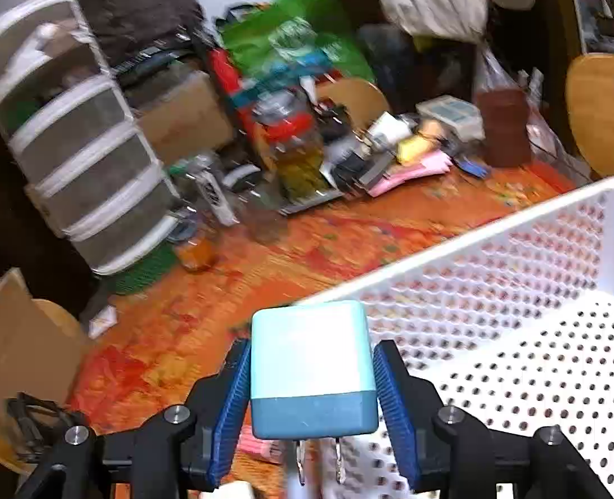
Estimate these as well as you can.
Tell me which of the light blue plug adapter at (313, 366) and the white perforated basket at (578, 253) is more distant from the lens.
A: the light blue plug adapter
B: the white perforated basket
B
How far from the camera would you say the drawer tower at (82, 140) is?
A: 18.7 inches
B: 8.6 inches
A
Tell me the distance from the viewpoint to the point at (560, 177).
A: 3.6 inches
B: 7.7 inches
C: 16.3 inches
C
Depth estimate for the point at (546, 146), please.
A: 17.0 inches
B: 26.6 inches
B
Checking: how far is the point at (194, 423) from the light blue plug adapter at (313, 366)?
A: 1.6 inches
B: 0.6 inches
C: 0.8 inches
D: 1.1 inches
A
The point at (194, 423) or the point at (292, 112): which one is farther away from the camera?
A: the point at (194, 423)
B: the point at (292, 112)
B
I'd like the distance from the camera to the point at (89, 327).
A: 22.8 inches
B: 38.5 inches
A
